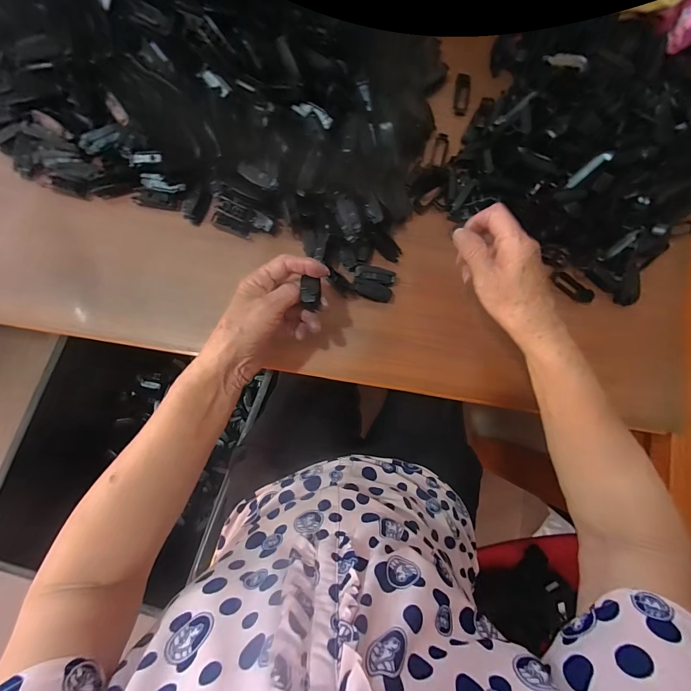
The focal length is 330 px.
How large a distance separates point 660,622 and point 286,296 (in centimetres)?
35.4

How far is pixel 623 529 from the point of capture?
272 mm

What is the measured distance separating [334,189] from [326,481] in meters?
0.345

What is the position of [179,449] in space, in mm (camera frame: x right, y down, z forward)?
(-142, 89, 278)

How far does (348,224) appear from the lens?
1.187ft

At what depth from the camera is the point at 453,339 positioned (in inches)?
16.24

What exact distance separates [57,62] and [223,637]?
0.583 m

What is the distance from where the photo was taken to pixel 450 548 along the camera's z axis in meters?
0.397

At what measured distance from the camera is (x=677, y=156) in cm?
38.4

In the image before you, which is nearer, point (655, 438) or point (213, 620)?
point (213, 620)

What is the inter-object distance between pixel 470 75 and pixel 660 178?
0.269 metres

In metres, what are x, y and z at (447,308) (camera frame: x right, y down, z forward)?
(0.128, -0.046, 0.409)

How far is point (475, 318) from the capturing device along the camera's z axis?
1.327ft

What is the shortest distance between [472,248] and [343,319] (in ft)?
0.517

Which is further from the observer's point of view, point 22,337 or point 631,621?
point 22,337

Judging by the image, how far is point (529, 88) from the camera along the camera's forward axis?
39.0cm

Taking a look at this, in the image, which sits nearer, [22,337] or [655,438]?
[655,438]

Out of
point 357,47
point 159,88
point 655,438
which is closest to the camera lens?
point 159,88

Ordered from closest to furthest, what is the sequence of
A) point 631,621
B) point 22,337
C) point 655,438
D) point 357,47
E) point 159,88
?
point 631,621, point 159,88, point 357,47, point 655,438, point 22,337

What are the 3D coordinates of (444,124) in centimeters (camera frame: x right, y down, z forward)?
(12.9, -28.6, 42.2)

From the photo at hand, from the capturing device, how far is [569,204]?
14.84 inches

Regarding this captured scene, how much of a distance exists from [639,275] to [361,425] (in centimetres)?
40.7

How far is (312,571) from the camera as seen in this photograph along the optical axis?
264mm
